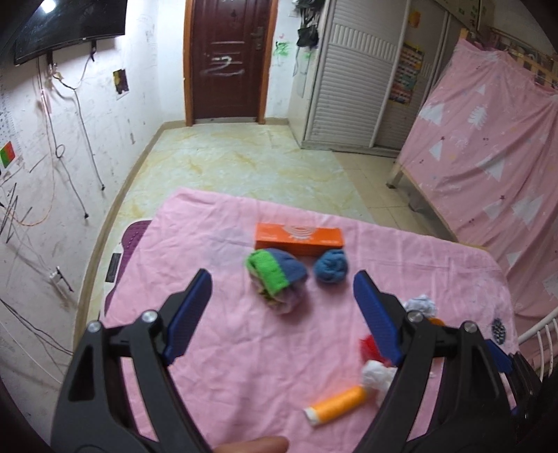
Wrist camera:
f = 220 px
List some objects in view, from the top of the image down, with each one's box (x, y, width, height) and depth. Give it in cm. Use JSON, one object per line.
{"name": "orange cardboard box", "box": [255, 223, 89, 33], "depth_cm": 21.4}
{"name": "green and blue cloth", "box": [246, 248, 62, 66], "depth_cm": 16.9}
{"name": "blue rolled cloth", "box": [314, 249, 34, 34], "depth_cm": 19.7}
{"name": "crumpled white tissue", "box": [402, 294, 35, 24], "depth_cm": 17.7}
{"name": "red plastic wrapper", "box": [360, 335, 32, 32], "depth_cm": 14.9}
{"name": "crumpled white tissue", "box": [361, 360, 36, 47], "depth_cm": 12.0}

